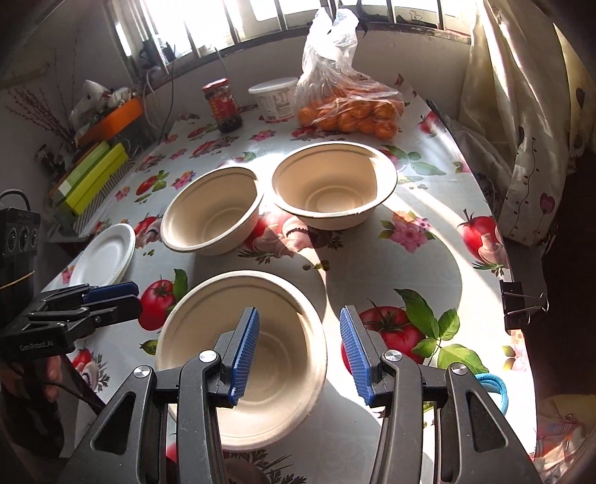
### how far is the dark jar at pixel <222, 106> from the white tub at pixel <276, 97> in real life
Roughly 13.3cm.

### What is the distance between the camera and the dark jar at pixel <222, 106>?
43.9cm.

### 11cm — is point <198, 225> closer than that to the camera? (Y/N)
N

